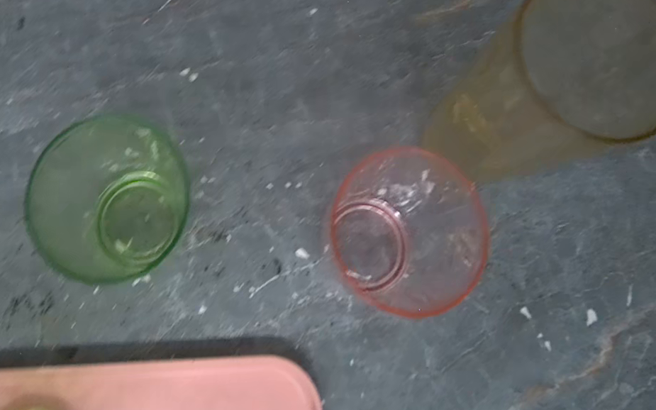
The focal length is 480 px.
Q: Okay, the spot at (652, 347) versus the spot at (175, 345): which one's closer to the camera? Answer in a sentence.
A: It looks like the spot at (175, 345) is nearer.
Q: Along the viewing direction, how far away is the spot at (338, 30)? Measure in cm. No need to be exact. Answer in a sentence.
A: Its depth is about 37 centimetres.
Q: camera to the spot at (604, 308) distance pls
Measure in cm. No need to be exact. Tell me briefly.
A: 38 centimetres from the camera.
